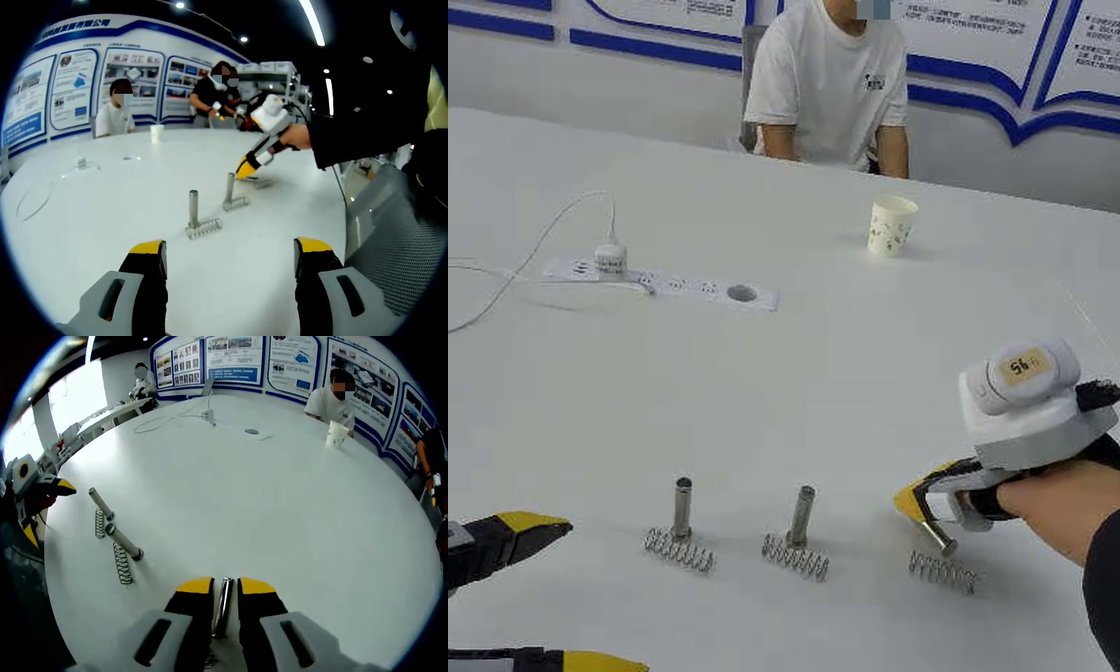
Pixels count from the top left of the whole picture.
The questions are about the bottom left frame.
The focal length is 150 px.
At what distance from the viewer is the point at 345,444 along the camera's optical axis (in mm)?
412

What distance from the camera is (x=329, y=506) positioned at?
19.4 centimetres

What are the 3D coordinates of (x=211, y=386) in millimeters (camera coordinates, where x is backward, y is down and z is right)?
(-1852, -2055, -263)

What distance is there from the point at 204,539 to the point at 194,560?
0.089 ft

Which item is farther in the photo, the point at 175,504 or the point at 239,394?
the point at 239,394

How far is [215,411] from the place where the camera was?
502 mm

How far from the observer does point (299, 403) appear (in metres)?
1.394

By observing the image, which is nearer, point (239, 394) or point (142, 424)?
point (142, 424)

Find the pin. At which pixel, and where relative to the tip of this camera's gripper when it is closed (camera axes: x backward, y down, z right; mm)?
(224, 601), offset (14, 20, -6)

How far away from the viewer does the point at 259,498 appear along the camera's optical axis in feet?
0.663

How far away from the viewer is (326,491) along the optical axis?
21.8 cm

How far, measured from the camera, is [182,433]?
351mm

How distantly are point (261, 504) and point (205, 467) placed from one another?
117mm

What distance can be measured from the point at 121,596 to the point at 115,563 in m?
0.042

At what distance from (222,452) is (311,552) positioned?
238mm

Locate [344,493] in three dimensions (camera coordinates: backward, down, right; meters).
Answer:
(-0.218, -0.030, 0.227)

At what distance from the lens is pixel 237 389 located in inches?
70.95

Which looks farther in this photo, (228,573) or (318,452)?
(318,452)
